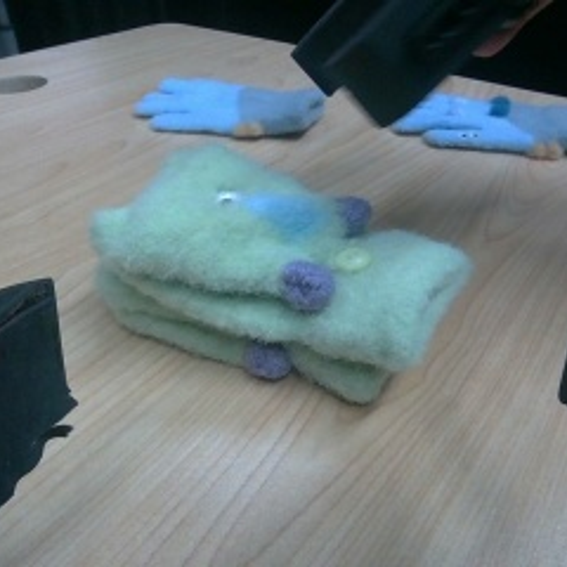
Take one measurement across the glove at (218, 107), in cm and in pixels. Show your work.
Actual span: about 12.6 cm
Edges: (140, 101), (319, 117)
Span in the image = sqrt((319 - 140)^2 + (117 - 101)^2) = 180 px
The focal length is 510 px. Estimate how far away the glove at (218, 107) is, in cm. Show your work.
Distance = focal length * actual span / span in the image = 510 * 12.6 / 180 = 35.7 cm
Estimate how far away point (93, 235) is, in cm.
16.7
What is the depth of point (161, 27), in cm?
59.5
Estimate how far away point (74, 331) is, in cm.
18.7
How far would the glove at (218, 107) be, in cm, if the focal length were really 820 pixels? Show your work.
Distance = focal length * actual span / span in the image = 820 * 12.6 / 180 = 57.4 cm
